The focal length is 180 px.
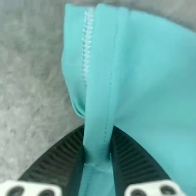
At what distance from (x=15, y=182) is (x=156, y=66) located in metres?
0.099

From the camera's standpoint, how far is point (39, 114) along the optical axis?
0.145 meters

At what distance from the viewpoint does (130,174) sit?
0.084 metres

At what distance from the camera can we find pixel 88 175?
0.131m

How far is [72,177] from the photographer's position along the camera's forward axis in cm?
8.4

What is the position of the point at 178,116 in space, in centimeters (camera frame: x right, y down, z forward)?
(5.7, 1.3, 12.8)

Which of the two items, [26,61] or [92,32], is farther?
[26,61]

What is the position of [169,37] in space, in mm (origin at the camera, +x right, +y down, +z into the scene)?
(44, -38, 112)

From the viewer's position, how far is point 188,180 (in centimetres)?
14.4

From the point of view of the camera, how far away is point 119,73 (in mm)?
109

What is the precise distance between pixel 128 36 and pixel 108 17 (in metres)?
0.015

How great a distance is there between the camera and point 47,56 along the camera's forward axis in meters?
0.129

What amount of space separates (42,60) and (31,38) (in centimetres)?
1.5

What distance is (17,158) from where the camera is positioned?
0.525 ft

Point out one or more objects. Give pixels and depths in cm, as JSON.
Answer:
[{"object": "teal shirt", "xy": [161, 81], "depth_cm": 12.1}]

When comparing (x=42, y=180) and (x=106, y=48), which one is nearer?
(x=42, y=180)

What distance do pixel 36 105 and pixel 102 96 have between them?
0.060 metres

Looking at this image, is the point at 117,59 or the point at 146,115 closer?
the point at 117,59
